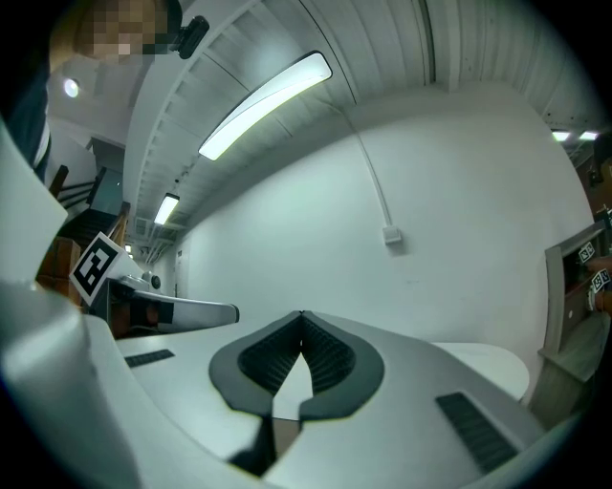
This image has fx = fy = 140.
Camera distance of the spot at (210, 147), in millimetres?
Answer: 965 millimetres
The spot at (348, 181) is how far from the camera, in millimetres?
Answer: 958 millimetres
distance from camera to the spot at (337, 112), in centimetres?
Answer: 111.8 centimetres
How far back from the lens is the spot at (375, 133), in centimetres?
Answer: 91.2 centimetres
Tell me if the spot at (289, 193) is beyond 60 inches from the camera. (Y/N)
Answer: N
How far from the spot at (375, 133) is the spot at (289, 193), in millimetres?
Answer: 865 millimetres
